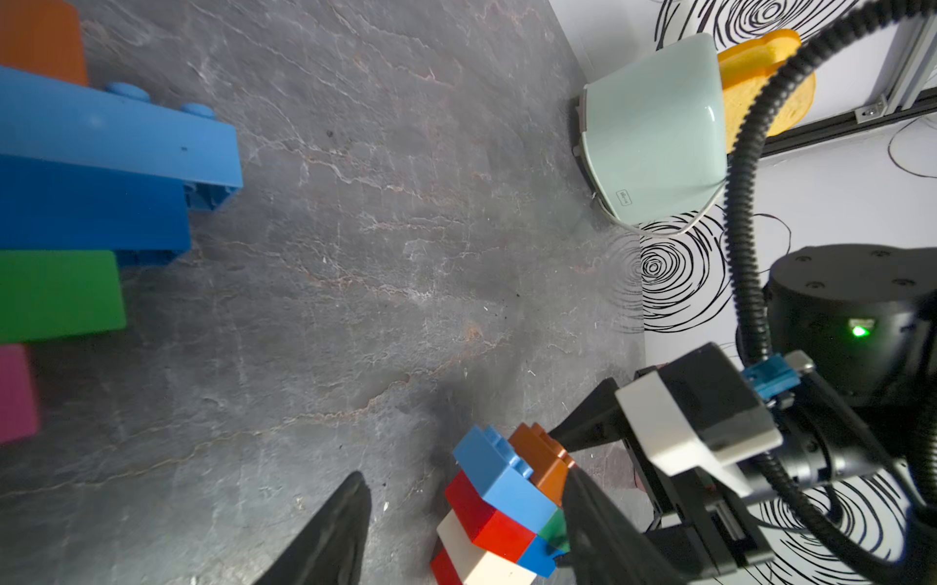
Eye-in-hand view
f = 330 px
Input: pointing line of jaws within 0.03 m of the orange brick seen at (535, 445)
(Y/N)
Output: N
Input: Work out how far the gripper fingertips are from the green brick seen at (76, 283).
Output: 0.11 m
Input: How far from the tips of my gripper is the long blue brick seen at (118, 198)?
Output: 0.12 m
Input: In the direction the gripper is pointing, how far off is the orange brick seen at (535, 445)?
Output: 0.07 m
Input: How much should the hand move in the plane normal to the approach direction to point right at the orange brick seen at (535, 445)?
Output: right 0.04 m / down 0.07 m
